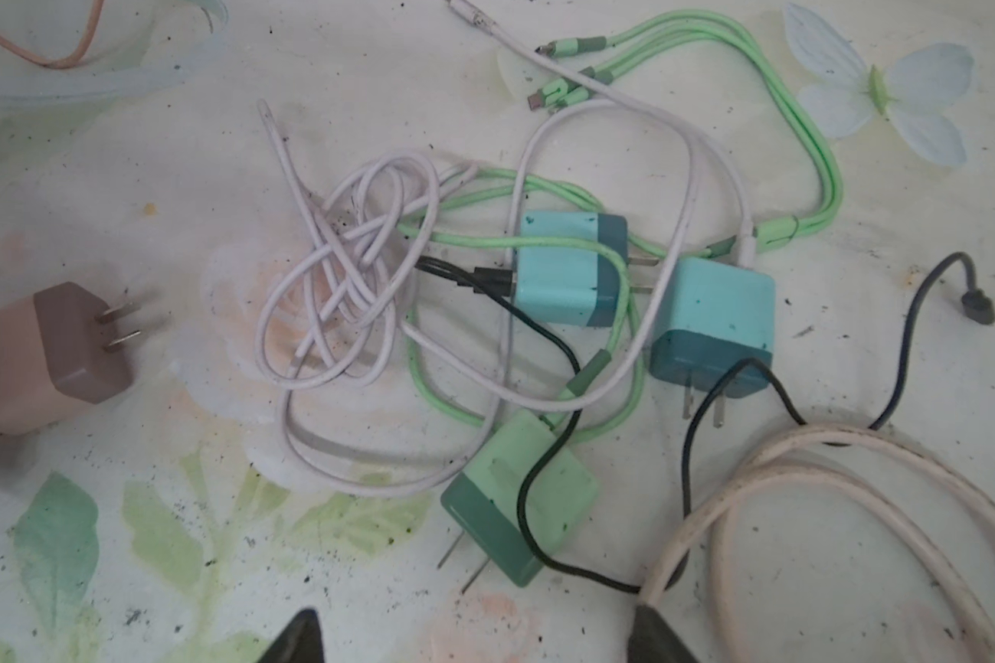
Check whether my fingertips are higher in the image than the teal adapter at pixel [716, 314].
no
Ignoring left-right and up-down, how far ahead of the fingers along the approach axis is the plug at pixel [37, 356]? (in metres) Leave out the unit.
0.108
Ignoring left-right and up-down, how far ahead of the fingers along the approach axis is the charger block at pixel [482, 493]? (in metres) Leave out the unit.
0.075
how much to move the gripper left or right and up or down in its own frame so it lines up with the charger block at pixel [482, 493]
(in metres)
0.004 right / 0.036 down
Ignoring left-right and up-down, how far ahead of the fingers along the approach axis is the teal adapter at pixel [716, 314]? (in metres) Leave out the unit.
0.122
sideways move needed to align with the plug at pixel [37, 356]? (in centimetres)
16.0 left
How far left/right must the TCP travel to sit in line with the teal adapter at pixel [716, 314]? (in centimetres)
9.7 right
